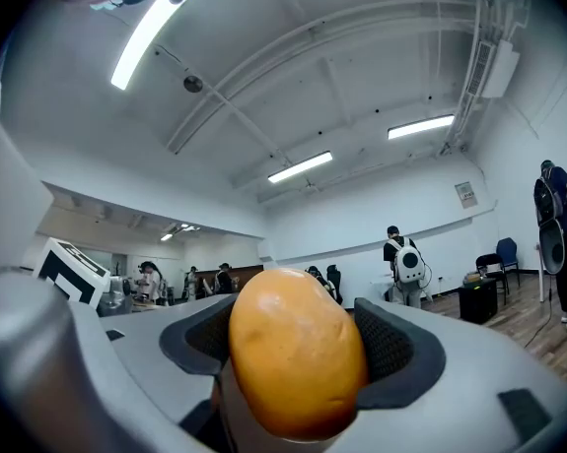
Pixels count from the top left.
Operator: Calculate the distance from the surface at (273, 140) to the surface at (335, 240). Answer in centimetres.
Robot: Around 276.6 cm
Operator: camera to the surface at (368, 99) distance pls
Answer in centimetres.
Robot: Around 184.4 cm
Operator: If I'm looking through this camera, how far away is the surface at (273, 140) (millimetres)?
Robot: Around 2777 mm
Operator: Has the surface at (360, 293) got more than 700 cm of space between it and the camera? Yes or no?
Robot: No
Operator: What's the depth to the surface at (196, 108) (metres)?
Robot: Around 1.814 m
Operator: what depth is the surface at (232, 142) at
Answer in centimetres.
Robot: Around 273.9 cm
